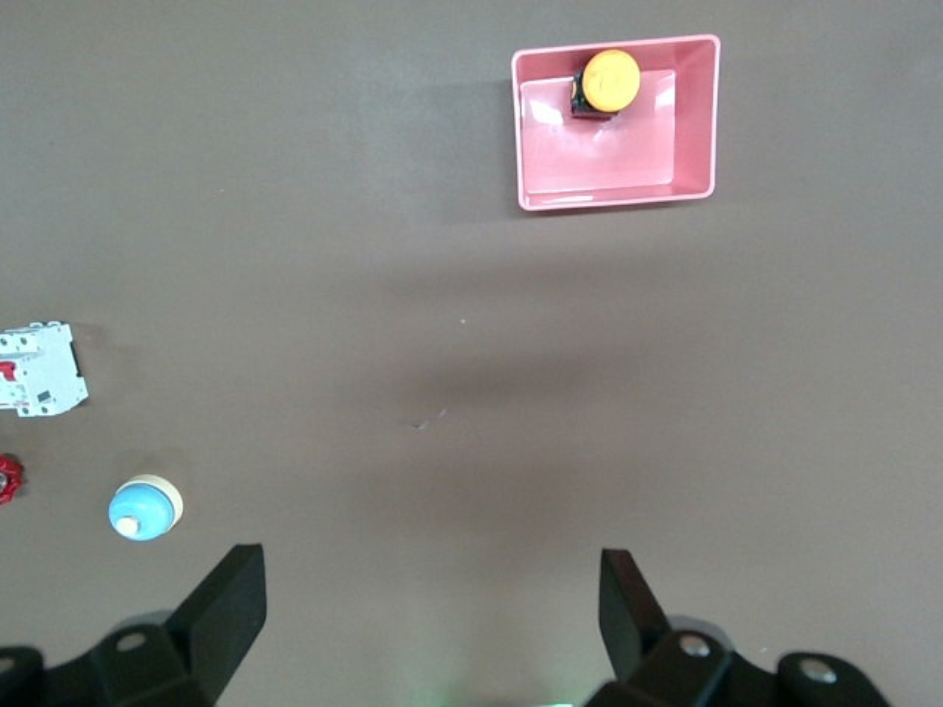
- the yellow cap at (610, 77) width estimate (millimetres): 39
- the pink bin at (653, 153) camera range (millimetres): 476
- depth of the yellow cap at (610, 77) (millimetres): 387
